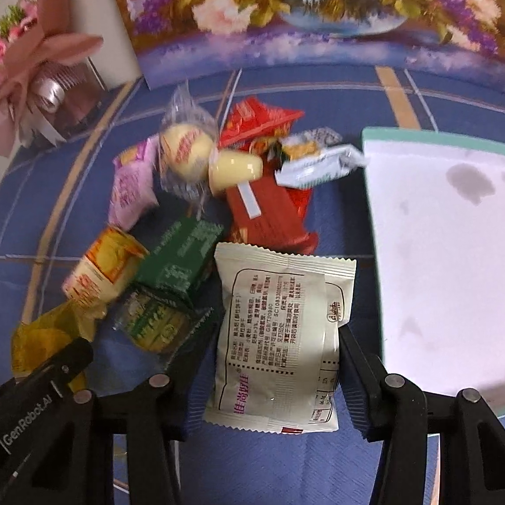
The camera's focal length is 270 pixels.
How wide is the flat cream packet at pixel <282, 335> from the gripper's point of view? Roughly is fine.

~5 centimetres.

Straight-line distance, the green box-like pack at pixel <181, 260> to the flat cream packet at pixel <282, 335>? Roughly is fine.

~10 centimetres.

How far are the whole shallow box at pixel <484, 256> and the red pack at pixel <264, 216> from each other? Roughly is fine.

~18 centimetres.

